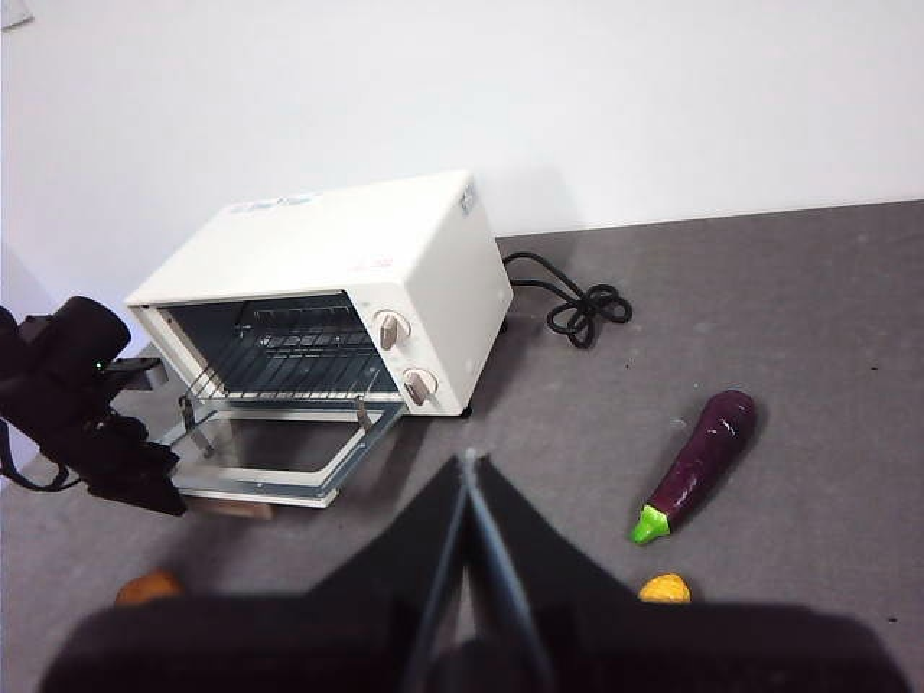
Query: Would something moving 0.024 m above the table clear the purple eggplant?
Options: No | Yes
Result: No
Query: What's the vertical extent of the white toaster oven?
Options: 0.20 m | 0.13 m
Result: 0.20 m
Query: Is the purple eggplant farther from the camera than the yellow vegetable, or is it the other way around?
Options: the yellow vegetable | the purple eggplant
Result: the purple eggplant
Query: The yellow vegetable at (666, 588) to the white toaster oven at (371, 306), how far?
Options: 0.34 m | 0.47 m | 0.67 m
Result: 0.34 m
